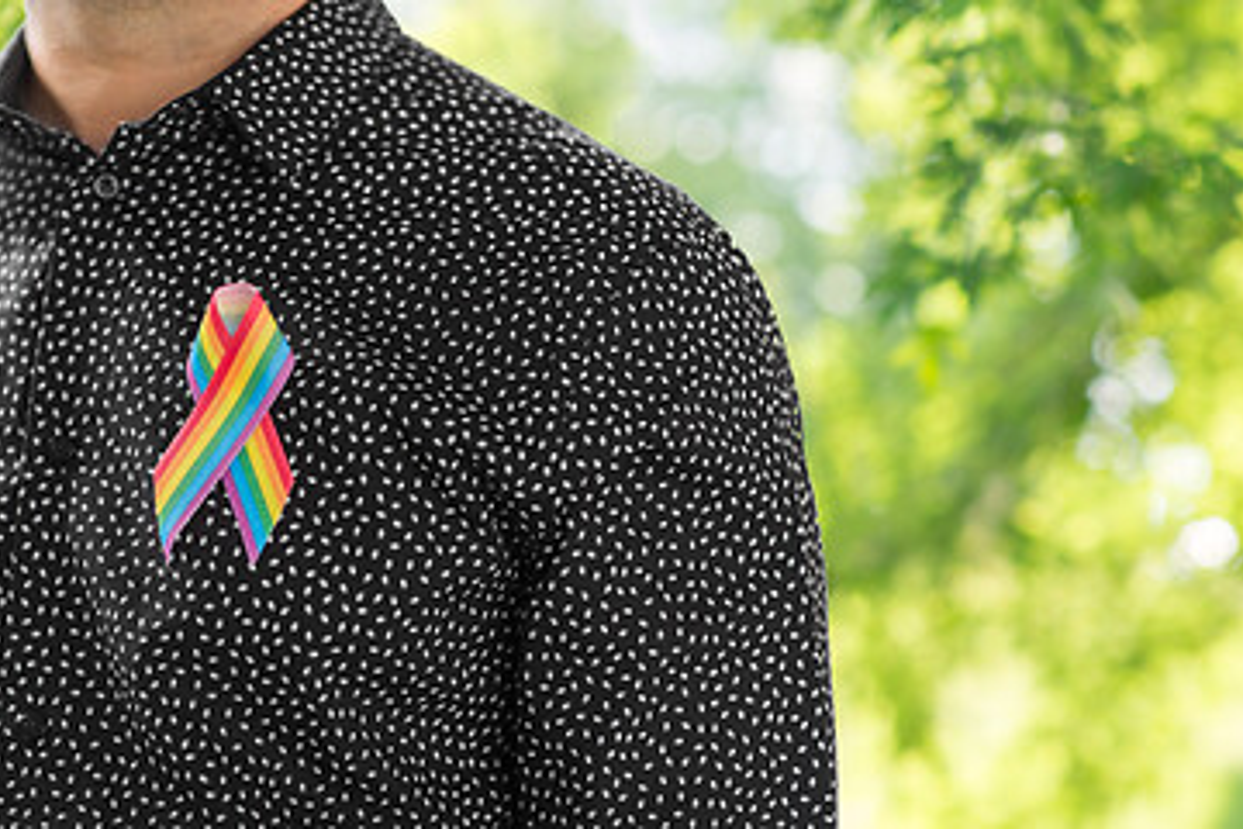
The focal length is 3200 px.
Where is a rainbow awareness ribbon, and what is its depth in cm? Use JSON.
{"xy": [229, 426], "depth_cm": 111.2}
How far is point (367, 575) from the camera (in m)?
1.101
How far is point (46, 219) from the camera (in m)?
1.171
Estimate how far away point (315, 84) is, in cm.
115.5
